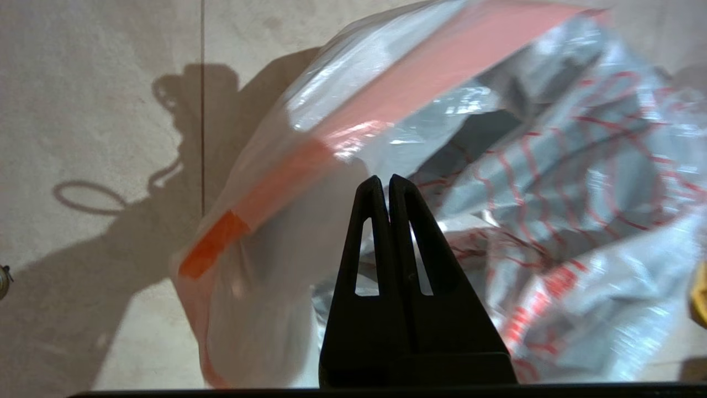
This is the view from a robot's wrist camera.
the spot at pixel (233, 39) depth value (inches): 16
the spot at pixel (153, 268) depth value (inches): 16
the spot at pixel (220, 176) depth value (inches): 16
the spot at pixel (139, 149) depth value (inches): 15
the spot at pixel (29, 217) depth value (inches): 15
